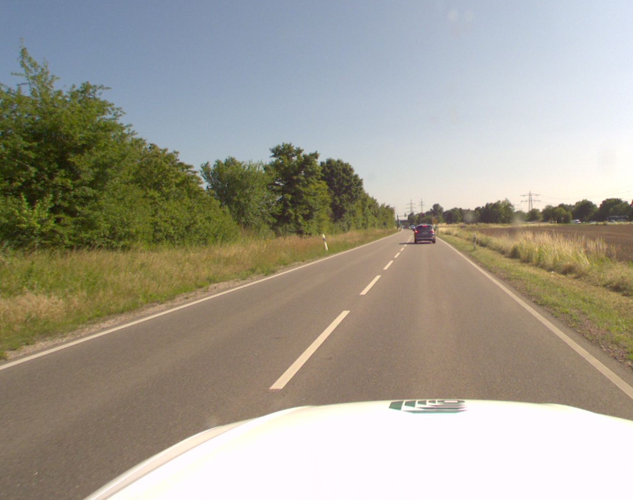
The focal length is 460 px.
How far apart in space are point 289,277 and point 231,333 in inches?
291

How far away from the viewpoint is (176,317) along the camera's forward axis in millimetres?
8749

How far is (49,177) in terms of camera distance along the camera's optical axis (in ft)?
47.7

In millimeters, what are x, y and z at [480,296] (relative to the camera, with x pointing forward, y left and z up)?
(9252, -3447, -973)

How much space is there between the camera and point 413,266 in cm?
1706

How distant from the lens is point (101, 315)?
925cm

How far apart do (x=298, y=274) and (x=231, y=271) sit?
204 cm

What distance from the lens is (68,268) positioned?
41.8 feet

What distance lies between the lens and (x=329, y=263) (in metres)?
19.6

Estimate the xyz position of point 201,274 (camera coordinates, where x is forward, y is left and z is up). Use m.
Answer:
(14.01, 3.00, -0.64)

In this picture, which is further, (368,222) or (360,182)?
(368,222)

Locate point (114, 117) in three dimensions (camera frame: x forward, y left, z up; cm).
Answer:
(1485, 556, 382)

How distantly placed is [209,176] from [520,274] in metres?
24.1

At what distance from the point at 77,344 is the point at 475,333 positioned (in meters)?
5.28

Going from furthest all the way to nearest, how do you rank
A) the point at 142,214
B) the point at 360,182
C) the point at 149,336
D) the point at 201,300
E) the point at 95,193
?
the point at 360,182
the point at 142,214
the point at 95,193
the point at 201,300
the point at 149,336

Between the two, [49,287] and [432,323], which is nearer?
[432,323]

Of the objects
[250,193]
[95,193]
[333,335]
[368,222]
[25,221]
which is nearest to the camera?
[333,335]

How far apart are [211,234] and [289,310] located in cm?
1315

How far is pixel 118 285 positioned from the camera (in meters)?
11.1

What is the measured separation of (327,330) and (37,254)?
9.43 meters

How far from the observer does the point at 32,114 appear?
1320cm

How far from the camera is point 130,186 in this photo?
1589 cm

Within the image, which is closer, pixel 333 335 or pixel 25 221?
pixel 333 335
